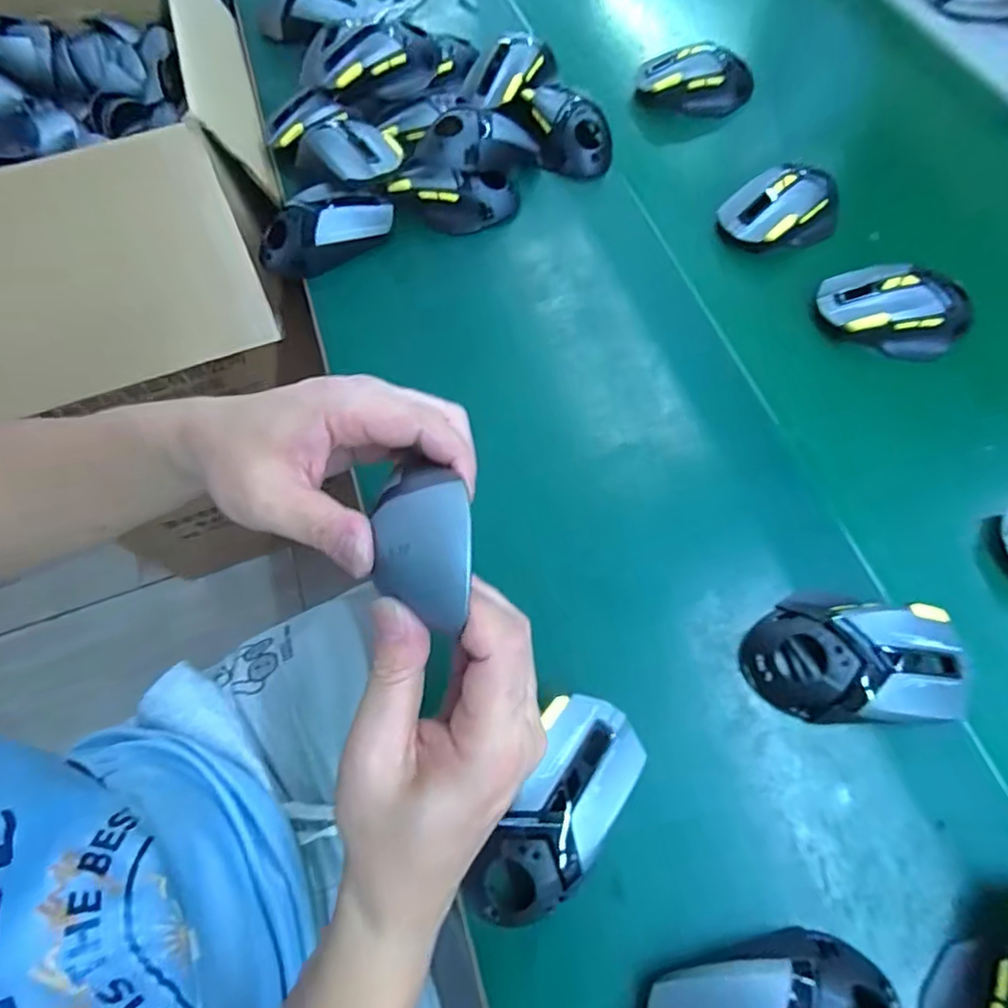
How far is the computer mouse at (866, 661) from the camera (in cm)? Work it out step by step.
Edge pixels: (737, 662), (965, 662)
Physical size ≈ 13.0 cm
Size in the image = 965 - 737 = 228 px
Focal length ≈ 590 px
Depth = focal length * physical size / size in the image = 590 * 13.0 / 228 = 33.6 cm
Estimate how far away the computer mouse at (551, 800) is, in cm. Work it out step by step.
Edge pixels: (609, 702), (503, 927)
Physical size ≈ 13.1 cm
Size in the image = sqrt((609 - 503)^2 + (927 - 702)^2) = 249 px
Depth = focal length * physical size / size in the image = 590 * 13.1 / 249 = 31.0 cm
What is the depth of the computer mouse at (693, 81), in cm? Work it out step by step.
Edge pixels: (637, 78), (754, 82)
Physical size ≈ 11.5 cm
Size in the image = sqrt((754 - 637)^2 + (82 - 78)^2) = 117 px
Depth = focal length * physical size / size in the image = 590 * 11.5 / 117 = 58.0 cm
